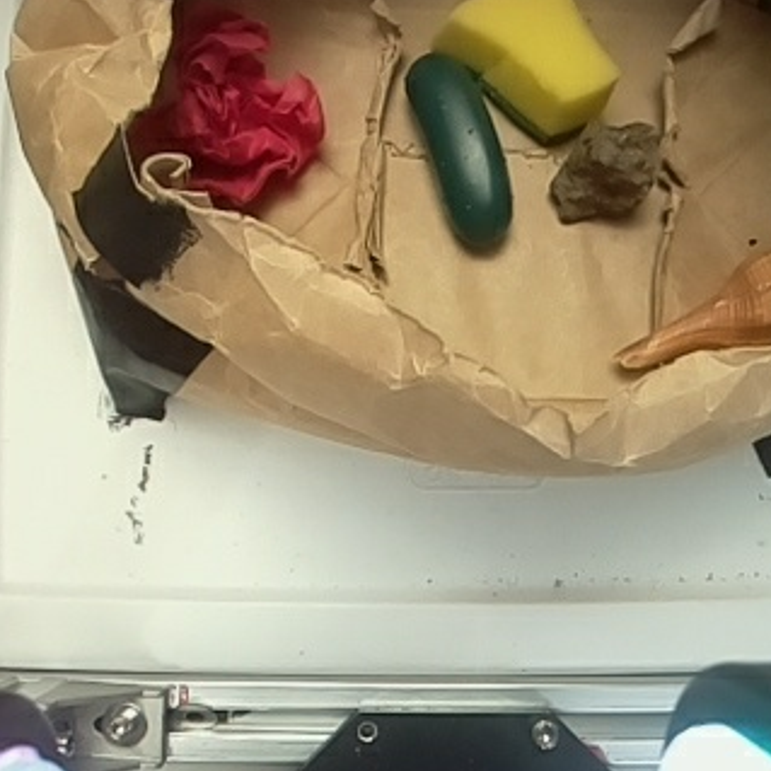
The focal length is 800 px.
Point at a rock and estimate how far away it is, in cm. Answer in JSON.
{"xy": [605, 180], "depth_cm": 26.9}
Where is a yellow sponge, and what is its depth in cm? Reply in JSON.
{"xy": [518, 35], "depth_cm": 26.9}
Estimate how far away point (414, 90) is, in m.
0.28
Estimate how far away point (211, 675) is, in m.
0.29
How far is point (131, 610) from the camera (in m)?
0.29
